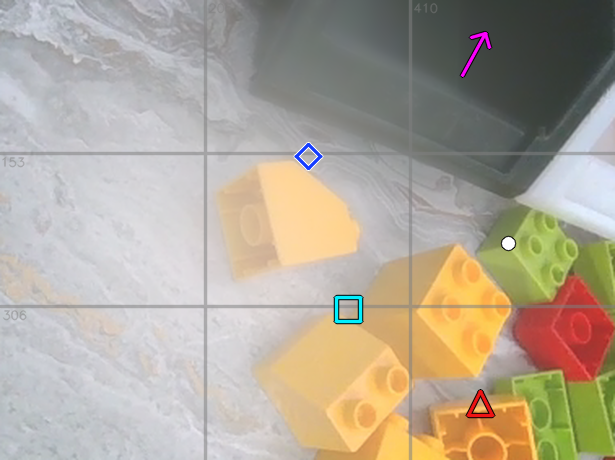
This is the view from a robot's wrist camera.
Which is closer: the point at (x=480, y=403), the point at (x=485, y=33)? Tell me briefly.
The point at (x=480, y=403) is closer to the camera.
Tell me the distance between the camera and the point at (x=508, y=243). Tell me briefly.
Around 0.262 m.
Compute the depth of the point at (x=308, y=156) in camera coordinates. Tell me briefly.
Approximately 0.238 m.
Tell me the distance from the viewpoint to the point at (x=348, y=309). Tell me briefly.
Depth: 0.233 m.
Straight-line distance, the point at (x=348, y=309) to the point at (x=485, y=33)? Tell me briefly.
That's roughly 0.141 m.
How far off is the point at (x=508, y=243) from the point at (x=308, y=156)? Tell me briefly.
It comes to 0.091 m.
